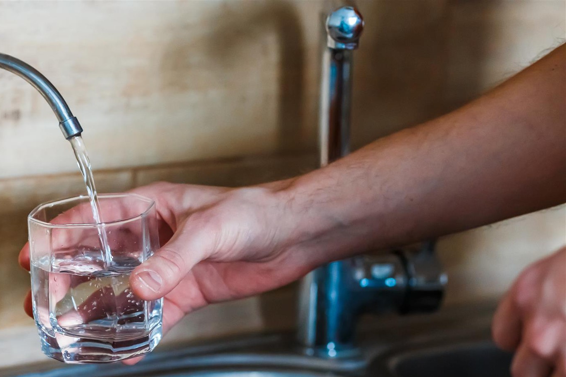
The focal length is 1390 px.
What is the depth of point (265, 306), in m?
1.129
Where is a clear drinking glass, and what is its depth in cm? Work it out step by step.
Location: (93, 278)
Endpoints: (86, 197), (95, 362)
Apparent span = sqrt((95 - 86)^2 + (362 - 197)^2) = 165 px
Physical span ≈ 9.7 cm
Depth = focal length * physical span / apparent span = 1390 * 9.7 / 165 = 81.7 cm
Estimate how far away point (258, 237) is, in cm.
92.3
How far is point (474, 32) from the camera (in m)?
1.176
